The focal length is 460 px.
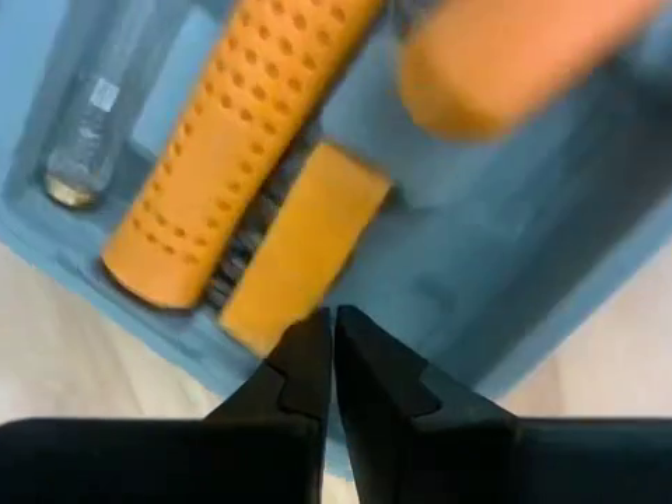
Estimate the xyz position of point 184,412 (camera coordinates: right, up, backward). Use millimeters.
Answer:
(-48, -50, -140)

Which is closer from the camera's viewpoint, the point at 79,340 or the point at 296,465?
the point at 296,465

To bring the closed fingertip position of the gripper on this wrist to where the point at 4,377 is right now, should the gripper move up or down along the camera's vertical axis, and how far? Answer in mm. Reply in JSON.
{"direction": "down", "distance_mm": 25}

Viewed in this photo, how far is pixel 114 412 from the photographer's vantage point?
0.145 metres

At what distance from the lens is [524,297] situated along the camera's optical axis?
0.109m

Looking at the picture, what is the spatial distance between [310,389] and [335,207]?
0.044 meters

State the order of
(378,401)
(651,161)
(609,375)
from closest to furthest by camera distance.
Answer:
(378,401) → (651,161) → (609,375)

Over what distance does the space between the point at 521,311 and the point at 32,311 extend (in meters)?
0.142

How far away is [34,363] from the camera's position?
0.144m

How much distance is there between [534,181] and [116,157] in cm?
10.1

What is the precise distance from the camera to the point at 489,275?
0.112 meters

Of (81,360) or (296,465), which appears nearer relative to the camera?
(296,465)

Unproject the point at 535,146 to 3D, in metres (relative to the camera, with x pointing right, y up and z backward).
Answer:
(0.043, 0.023, -0.102)

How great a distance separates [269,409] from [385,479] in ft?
0.070

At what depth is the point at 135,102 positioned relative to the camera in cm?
11.0

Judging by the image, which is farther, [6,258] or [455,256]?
[6,258]

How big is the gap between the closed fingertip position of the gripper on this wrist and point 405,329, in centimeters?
1.8

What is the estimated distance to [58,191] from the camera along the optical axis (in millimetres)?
112

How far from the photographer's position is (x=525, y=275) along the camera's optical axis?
109mm

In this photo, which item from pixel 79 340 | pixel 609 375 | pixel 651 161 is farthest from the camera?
pixel 79 340

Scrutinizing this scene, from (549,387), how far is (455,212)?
0.172ft

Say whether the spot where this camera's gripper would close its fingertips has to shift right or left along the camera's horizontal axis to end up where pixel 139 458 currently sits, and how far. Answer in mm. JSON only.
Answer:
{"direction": "left", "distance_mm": 18}

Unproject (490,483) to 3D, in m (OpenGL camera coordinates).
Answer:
(0.013, -0.020, -0.040)

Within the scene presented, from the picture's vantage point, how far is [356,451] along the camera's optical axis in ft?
0.275

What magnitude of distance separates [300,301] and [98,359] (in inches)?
3.06

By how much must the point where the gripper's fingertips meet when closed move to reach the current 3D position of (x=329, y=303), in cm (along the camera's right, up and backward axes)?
(-0.4, 0.5, -0.7)

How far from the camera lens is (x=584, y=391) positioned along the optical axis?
119 mm
